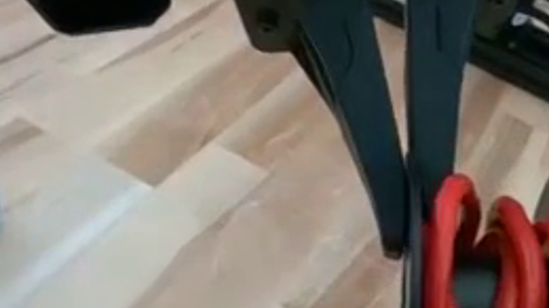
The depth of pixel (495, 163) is 18 in.
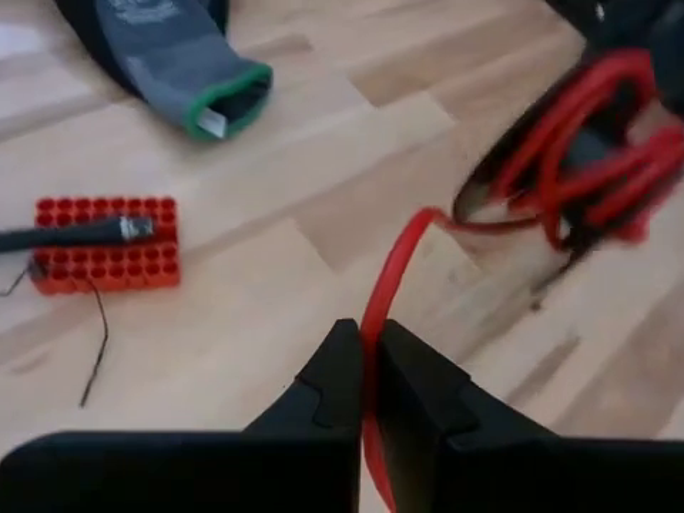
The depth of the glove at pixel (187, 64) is 11 in.
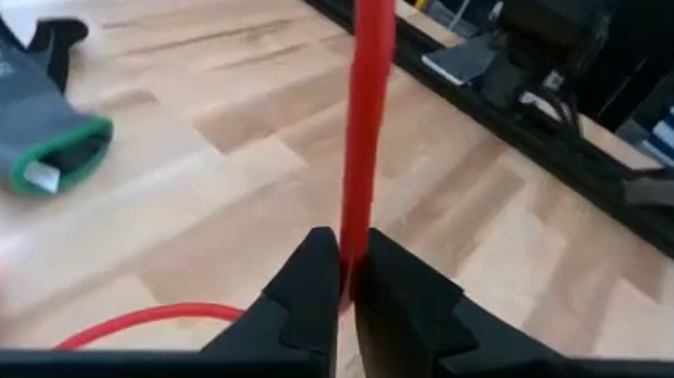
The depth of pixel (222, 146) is 14 in.
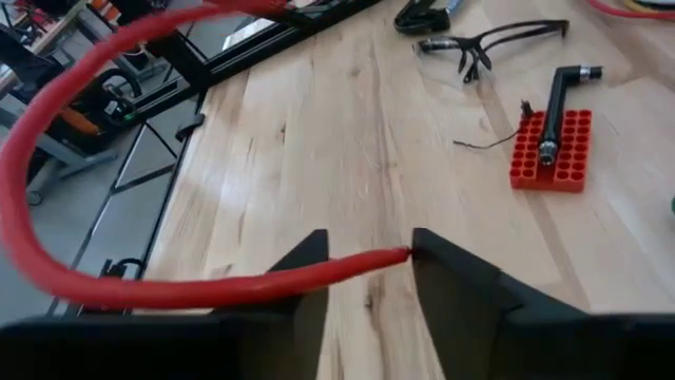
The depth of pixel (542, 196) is 9 in.
